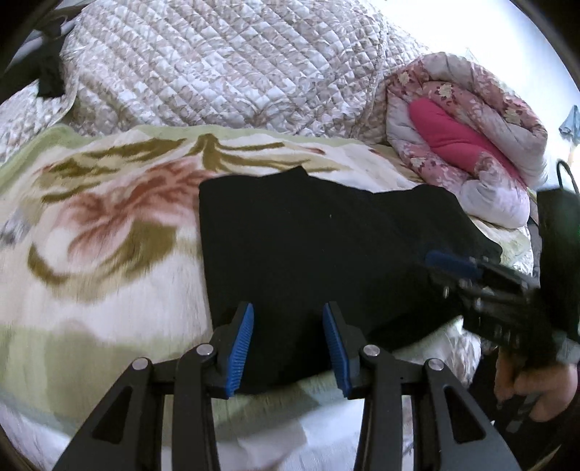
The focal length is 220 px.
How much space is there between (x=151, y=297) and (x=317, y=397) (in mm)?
123

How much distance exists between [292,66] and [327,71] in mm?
87

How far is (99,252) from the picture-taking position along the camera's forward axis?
145 millimetres

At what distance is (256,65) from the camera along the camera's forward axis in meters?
0.38

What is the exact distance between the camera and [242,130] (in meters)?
0.41

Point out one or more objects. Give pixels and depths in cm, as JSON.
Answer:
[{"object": "blanket", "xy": [109, 225], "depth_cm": 17.4}]

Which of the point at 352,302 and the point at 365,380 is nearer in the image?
the point at 365,380

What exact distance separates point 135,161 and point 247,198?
22.2 cm

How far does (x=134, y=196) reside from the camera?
203mm

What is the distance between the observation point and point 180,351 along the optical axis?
0.11 m

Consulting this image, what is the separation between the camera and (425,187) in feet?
1.00

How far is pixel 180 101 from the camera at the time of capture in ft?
1.19

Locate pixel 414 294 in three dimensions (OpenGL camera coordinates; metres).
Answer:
(0.110, -0.039, -0.167)

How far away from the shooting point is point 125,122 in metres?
0.33

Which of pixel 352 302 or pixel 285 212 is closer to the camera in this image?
pixel 352 302

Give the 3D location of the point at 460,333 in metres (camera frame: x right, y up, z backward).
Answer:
(0.188, -0.091, -0.172)

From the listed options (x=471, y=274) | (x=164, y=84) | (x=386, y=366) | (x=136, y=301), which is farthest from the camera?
(x=164, y=84)

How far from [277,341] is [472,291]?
5.06 inches
